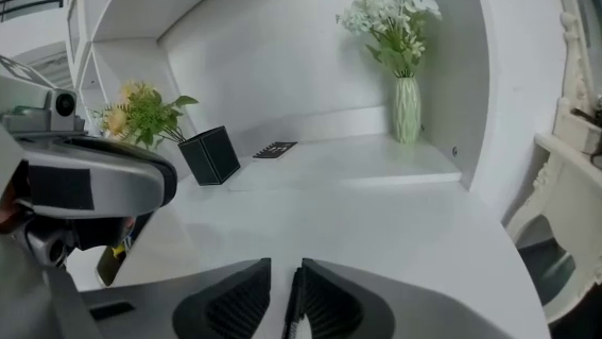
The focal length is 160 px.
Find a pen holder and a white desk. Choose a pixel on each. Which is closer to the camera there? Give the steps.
Pen holder: at (209, 155), depth ≈ 33.4 cm
White desk: at (389, 217), depth ≈ 16.8 cm
Compare the depths: 16.8 < 33.4
Answer: white desk
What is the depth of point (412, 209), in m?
0.17
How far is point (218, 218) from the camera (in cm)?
25.3
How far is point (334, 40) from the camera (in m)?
0.29
